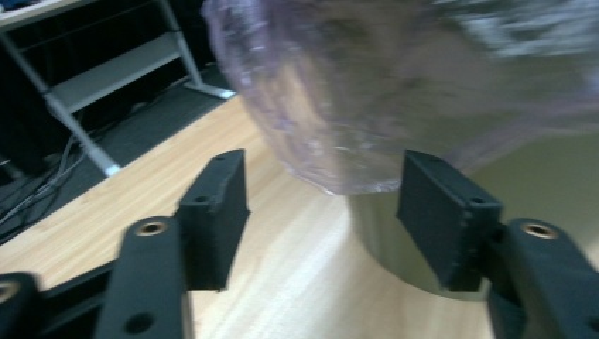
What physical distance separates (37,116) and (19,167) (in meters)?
0.278

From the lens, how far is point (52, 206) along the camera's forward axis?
141.0 cm

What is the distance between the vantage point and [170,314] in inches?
1.94

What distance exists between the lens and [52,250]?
300 millimetres

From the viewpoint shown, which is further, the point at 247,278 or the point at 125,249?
the point at 247,278

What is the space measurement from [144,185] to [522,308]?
362 millimetres

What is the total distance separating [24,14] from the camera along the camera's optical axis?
1.046 meters

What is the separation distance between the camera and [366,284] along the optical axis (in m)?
0.218

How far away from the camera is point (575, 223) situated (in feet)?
0.437

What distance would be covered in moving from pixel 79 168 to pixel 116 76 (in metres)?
0.537

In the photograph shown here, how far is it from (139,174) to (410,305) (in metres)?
0.324

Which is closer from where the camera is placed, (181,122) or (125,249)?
(125,249)

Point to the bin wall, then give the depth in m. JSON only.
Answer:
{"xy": [551, 175], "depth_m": 0.125}

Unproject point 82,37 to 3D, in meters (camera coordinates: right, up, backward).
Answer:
(-1.137, 0.694, -1.594)

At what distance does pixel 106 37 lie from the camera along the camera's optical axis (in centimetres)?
166.9

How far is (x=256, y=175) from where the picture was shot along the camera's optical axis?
327 mm

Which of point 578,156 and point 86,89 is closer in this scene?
point 578,156

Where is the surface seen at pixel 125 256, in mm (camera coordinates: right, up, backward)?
(-35, -18, -62)
